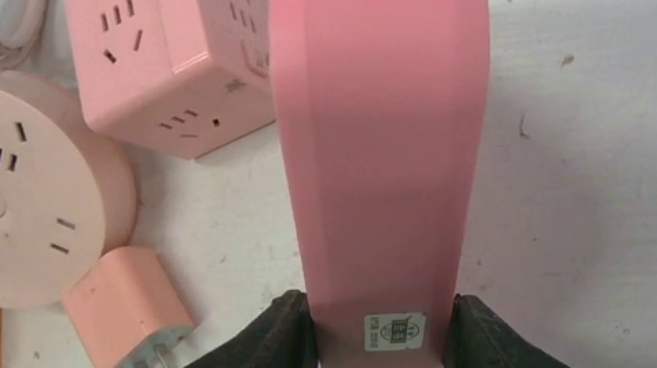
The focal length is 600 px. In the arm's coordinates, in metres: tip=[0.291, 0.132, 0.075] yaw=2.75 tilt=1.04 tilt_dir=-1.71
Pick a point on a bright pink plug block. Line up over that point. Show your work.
Bright pink plug block: at (166, 17)
Where the gripper would land: (379, 302)
Error right in the image ~ -0.087 m
Error up in the image ~ 0.098 m
Image right, in the arm's axes = (cos(yaw), sin(yaw)) = (cos(2.75), sin(2.75)) = (-0.924, 0.382)
Image up, in the arm's axes = (-sin(yaw), cos(yaw)) = (-0.382, -0.924)
Move = error right * image right + error up * image up = -0.087 * (-0.924, 0.382) + 0.098 * (-0.382, -0.924) = (0.043, -0.124) m
Goal = tip + move = (0.291, 0.132) + (0.043, -0.124) = (0.334, 0.008) m
Distance to move = sqrt(0.043**2 + (-0.124)**2) = 0.131 m
Already lined up (within 0.02 m)? 0.131 >= 0.02, so no
